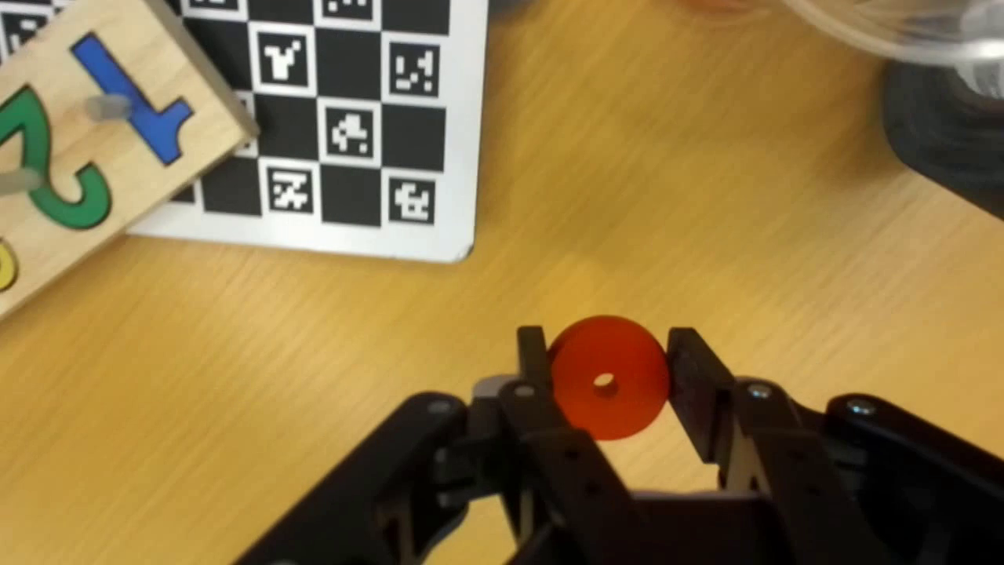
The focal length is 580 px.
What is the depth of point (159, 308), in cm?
21.8
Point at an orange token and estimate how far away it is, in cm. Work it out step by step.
Location: (617, 362)
Edges: (597, 315), (622, 438)
Span in pixels = sqrt((622 - 597)**2 + (438 - 315)**2) = 126 px
True span ~ 3.6 cm
Depth = focal length * true span / span in pixels = 580 * 3.6 / 126 = 16.6 cm
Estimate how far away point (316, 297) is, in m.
0.217
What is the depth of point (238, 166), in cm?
18.5
